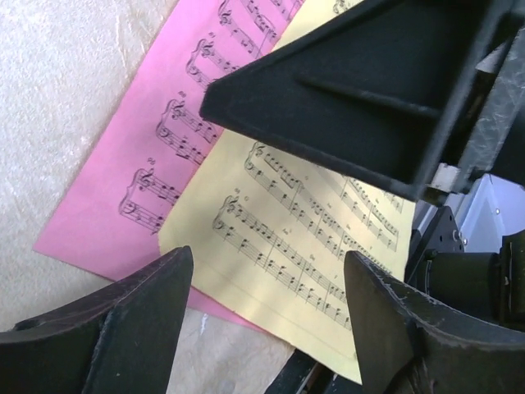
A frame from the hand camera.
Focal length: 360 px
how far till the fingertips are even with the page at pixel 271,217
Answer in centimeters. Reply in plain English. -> Depth-wise, along the approach, the page at pixel 271,217 lies in front of the fingers by 5.4 cm.
